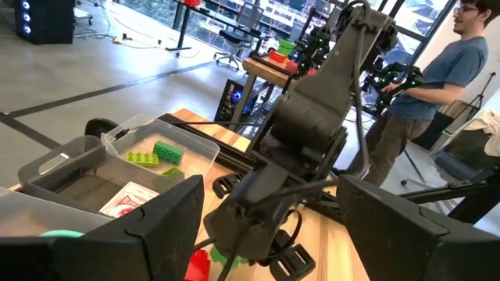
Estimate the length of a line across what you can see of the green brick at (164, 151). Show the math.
True span ≈ 6.5 cm
Endpoints: (154, 147), (181, 158)
Span in the image = √((181 - 154)² + (158 - 147)²) = 29 px
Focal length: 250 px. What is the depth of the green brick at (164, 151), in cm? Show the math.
Distance from the camera = focal length · true span / span in the image = 250 · 6.5 / 29 = 56.0 cm
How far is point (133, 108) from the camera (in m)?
2.365
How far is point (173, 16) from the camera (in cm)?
463.2
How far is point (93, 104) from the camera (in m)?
2.199
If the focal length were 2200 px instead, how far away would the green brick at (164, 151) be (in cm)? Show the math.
Distance from the camera = focal length · true span / span in the image = 2200 · 6.5 / 29 = 493.1 cm
